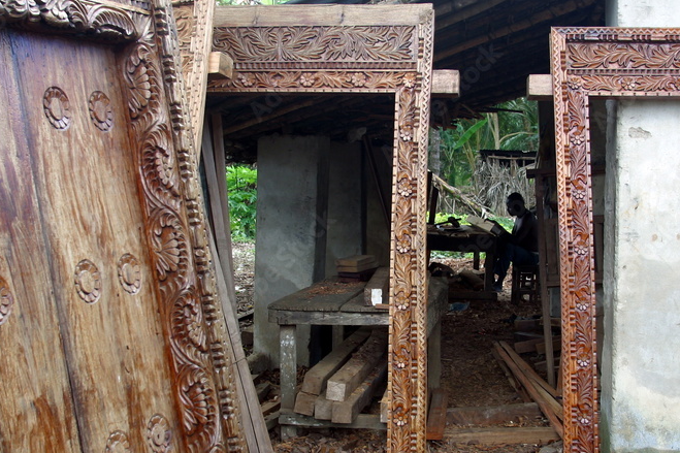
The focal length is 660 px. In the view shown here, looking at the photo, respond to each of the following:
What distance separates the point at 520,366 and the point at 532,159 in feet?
24.0

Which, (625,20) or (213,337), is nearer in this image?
(213,337)

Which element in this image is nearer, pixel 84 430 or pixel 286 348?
pixel 84 430

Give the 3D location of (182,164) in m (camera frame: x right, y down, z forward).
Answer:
(-0.54, -0.21, 2.32)

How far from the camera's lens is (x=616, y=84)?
3.52 metres

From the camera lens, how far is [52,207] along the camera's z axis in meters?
2.04

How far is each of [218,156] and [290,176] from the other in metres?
2.49

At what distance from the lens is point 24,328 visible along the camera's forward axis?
1.94m

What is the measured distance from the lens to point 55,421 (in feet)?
6.44

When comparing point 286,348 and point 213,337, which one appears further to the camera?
point 286,348

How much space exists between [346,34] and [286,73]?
37cm

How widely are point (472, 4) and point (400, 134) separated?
1661 mm

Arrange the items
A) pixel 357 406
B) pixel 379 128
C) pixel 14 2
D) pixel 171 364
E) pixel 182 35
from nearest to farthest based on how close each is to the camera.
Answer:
pixel 14 2 < pixel 171 364 < pixel 182 35 < pixel 357 406 < pixel 379 128

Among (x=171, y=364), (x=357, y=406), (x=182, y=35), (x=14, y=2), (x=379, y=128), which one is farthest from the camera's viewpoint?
(x=379, y=128)

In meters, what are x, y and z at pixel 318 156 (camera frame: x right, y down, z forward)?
(-0.21, -0.71, 6.75)

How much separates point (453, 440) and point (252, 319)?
482 cm

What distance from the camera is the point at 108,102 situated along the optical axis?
88.5 inches

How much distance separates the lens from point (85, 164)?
2.15m

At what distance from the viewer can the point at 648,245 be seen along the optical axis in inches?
144

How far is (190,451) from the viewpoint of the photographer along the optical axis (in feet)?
7.49

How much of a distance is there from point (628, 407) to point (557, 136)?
1631 mm

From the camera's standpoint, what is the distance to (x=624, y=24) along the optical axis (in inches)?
151

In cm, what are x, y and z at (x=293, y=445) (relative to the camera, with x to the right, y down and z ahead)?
(-34, 162, 481)
